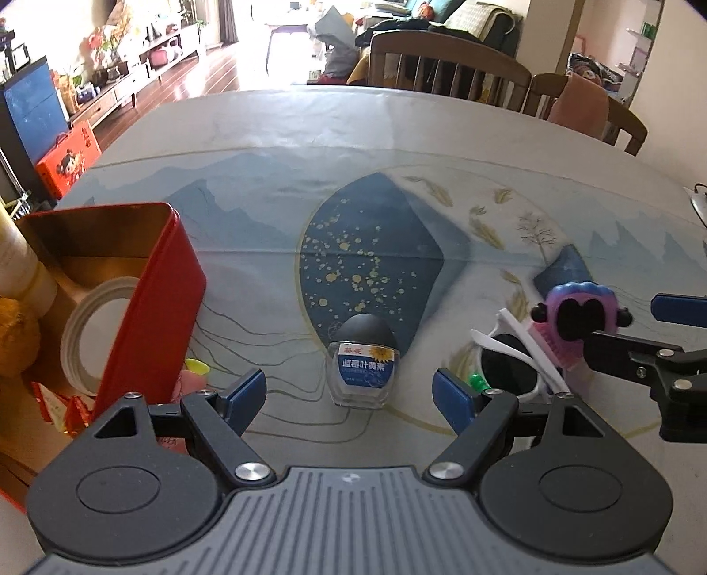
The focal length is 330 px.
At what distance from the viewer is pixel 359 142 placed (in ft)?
1.05

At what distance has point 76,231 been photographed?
184mm

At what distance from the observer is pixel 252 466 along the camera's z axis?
6.3 cm

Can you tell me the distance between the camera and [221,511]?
0.05 m

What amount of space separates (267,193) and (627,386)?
1.101ft

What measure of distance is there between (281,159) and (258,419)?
23.9 cm

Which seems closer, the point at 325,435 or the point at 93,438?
the point at 93,438

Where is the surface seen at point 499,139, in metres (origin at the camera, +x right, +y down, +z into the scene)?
(0.190, -0.196, 0.356)

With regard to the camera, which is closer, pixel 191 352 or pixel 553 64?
pixel 191 352

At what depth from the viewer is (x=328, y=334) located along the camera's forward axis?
0.20 m

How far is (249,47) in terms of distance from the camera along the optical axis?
3.18 metres

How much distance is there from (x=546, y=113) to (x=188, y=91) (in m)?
2.87

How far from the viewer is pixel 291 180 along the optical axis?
0.914 feet

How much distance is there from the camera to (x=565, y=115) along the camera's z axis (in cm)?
69.9

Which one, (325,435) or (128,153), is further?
(128,153)

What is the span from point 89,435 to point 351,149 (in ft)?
1.05

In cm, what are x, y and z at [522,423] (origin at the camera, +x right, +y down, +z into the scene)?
(5.1, 3.8, 8.3)
